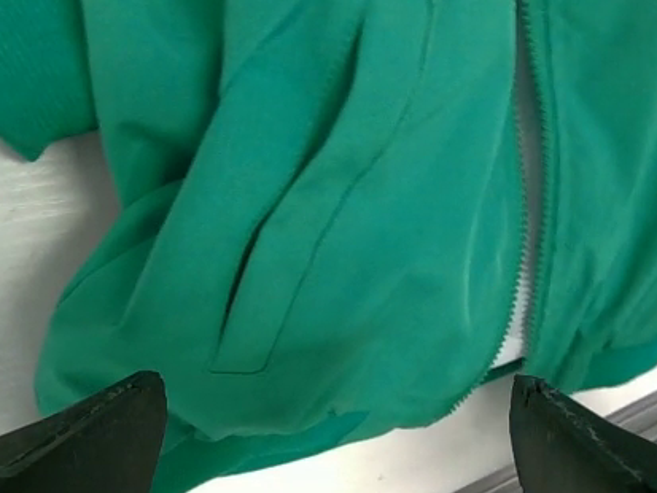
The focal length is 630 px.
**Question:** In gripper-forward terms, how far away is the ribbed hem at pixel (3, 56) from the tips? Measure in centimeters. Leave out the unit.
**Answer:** 7.8

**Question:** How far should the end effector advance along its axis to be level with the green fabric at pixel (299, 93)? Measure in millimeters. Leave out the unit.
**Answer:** 82

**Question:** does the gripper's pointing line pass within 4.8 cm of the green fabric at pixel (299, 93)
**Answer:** yes

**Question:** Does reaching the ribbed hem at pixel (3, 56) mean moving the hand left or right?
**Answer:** left

